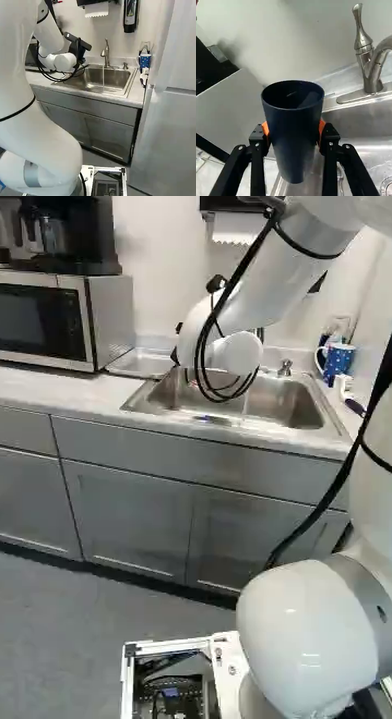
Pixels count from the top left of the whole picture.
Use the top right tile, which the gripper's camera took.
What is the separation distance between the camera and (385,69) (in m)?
0.373

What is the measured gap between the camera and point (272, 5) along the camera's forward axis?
15.14 inches

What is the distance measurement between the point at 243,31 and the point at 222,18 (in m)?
0.113

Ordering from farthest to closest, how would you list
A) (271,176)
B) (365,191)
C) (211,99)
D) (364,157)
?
(364,157) > (211,99) > (271,176) > (365,191)

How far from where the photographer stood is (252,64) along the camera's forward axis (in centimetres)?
57.5

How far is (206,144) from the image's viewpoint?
304 mm

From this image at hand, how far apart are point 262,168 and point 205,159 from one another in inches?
36.69

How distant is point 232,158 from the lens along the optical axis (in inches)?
4.06

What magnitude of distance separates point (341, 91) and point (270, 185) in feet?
1.503

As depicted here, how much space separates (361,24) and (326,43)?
0.151m

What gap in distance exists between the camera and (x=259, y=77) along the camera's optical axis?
618 millimetres

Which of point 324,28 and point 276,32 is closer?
point 324,28

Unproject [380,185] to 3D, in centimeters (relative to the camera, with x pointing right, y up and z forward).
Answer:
(29.1, -29.6, 30.7)

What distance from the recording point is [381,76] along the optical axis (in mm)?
389

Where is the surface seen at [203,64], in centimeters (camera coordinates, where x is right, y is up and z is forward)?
(-36.1, 13.3, 38.8)

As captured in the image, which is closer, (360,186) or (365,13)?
(360,186)

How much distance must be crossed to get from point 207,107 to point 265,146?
0.333 metres

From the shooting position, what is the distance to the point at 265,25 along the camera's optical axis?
1.418ft

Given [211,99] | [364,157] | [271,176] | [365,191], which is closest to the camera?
[365,191]

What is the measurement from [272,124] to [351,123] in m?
0.411

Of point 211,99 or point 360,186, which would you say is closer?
point 360,186

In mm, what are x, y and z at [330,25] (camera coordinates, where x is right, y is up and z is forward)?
(135, 268, 369)

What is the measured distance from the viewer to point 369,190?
0.074 meters
